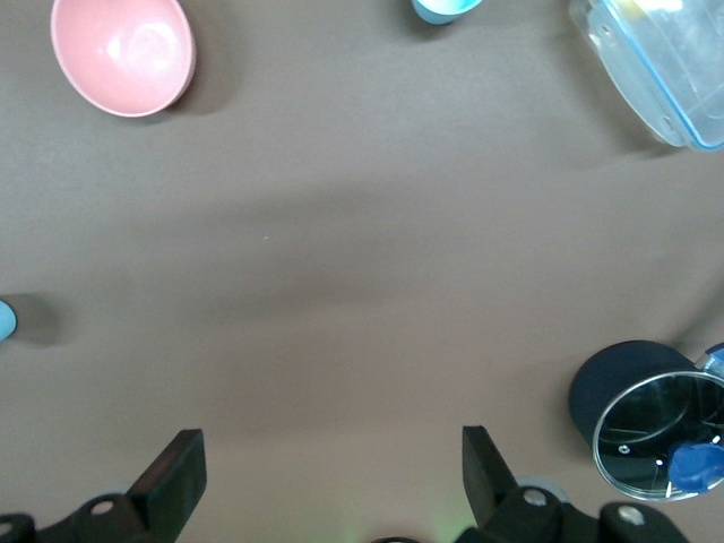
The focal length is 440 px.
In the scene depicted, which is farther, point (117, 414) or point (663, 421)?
point (117, 414)

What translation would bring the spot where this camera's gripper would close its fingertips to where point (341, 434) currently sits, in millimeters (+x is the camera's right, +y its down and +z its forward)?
(-22, 164, 441)

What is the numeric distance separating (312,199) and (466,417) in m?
0.351

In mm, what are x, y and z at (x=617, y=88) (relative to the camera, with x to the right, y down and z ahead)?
(266, -195, 457)

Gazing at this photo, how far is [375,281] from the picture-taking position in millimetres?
534

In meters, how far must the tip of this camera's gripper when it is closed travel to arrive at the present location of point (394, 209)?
0.370

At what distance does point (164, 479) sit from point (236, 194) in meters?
0.429

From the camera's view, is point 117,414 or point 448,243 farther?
point 117,414

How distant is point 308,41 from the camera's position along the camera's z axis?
458 mm

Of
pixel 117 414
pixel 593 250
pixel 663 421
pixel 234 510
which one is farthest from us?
pixel 234 510

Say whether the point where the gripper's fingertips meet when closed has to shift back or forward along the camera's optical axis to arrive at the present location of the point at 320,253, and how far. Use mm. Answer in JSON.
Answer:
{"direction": "forward", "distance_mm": 363}

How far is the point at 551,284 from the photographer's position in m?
0.525

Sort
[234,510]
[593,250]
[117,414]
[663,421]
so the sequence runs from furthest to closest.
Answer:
[234,510] → [117,414] → [663,421] → [593,250]

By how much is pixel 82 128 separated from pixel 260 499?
552 millimetres

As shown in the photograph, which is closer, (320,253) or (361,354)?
(320,253)

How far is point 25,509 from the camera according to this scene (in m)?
0.676

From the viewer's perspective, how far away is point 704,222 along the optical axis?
1.622 ft

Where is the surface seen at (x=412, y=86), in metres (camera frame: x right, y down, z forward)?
(0.051, -0.200, 0.466)

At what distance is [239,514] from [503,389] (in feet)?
1.436

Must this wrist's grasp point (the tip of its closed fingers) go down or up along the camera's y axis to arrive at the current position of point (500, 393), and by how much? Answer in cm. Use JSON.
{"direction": "down", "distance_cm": 9.8}

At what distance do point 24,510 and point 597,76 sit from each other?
0.989 meters

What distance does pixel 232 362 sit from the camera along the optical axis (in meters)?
0.579

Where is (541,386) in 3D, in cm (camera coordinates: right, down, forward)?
(23.0, 14.7, 56.8)

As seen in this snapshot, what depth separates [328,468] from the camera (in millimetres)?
624

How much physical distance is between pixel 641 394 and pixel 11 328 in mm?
804

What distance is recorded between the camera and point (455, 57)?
45.6cm

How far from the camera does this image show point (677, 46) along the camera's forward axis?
39.7cm
